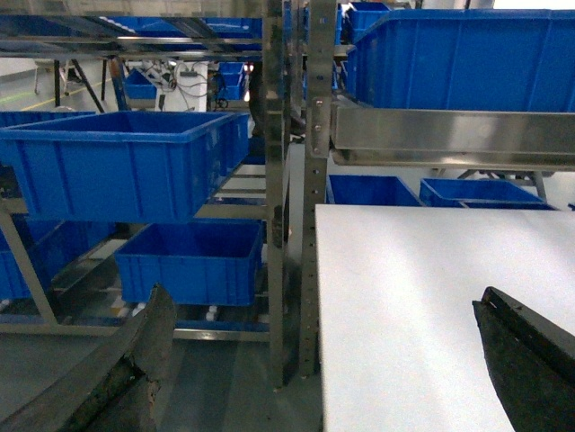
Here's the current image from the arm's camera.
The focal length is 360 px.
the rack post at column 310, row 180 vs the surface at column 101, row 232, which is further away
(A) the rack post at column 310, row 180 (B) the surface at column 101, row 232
(B)
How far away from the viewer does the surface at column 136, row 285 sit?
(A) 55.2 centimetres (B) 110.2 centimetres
(B)
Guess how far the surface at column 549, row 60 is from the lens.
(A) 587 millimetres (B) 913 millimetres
(A)
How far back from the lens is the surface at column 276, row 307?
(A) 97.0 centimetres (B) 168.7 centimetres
(A)
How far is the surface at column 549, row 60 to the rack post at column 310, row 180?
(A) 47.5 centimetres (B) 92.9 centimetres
(A)
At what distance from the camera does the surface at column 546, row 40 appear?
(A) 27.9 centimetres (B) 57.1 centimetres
(B)
